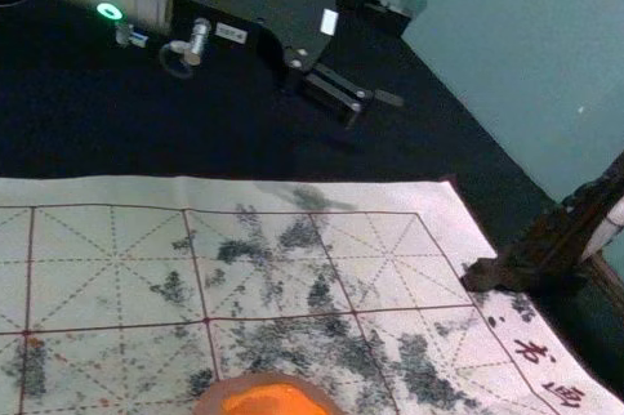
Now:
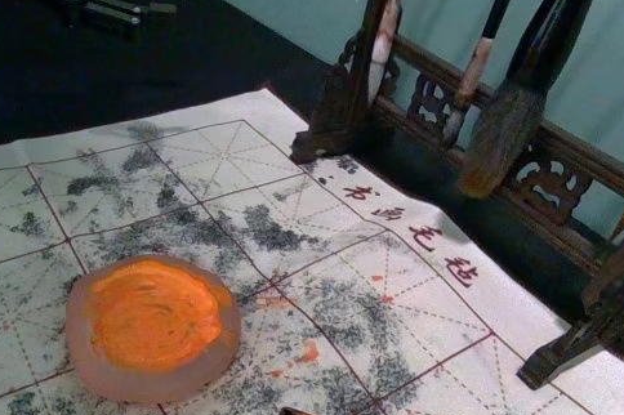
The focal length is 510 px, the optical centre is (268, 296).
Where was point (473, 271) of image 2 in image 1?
out of view
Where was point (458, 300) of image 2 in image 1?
out of view
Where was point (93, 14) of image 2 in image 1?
[312, 88]
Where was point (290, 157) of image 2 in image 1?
[461, 280]
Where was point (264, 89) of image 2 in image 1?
[446, 182]
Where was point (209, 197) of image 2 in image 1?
[365, 308]
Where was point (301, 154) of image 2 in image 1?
[476, 281]
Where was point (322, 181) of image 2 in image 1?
[492, 322]
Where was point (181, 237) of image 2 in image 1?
[325, 353]
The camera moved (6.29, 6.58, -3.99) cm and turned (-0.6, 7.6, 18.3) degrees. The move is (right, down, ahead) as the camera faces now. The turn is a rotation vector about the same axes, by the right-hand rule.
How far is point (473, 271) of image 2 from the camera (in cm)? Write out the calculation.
In image 1: out of view, so can't triangulate
Depth ≈ 34.3 cm
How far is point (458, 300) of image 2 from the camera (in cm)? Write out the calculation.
In image 1: out of view, so can't triangulate
Depth ≈ 32.2 cm
